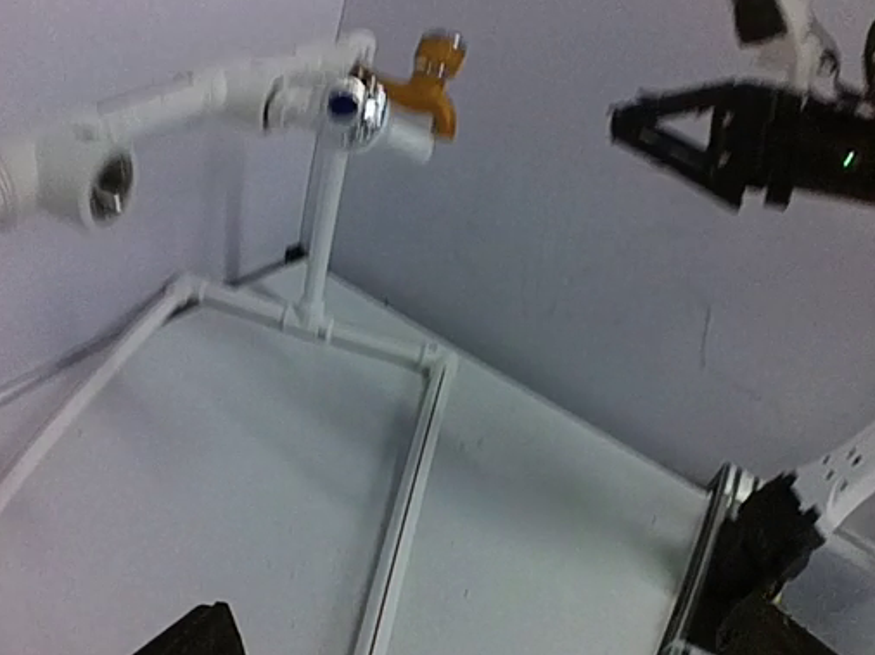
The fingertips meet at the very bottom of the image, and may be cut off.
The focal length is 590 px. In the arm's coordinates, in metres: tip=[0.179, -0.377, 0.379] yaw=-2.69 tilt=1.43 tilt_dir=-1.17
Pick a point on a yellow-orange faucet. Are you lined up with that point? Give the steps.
Yellow-orange faucet: at (441, 50)
Spot straight below the gripper: below the image
Offset right in the image ≈ -0.052 m
Offset up in the image ≈ 0.427 m
Image right, in the arm's axes = (cos(yaw), sin(yaw)) = (cos(-2.69), sin(-2.69)) = (-0.900, -0.436)
Image up, in the arm's axes = (-sin(yaw), cos(yaw)) = (0.436, -0.900)
Move = offset right × image right + offset up × image up = -0.052 × (-0.900, -0.436) + 0.427 × (0.436, -0.900) = (0.233, -0.362) m
New position = tip + move = (0.179, -0.377) + (0.233, -0.362) = (0.412, -0.739) m
Length of the move = √(0.233² + (-0.362)²) = 0.431 m
Lined up (within 0.02 m)? 0.431 ≥ 0.02, so no
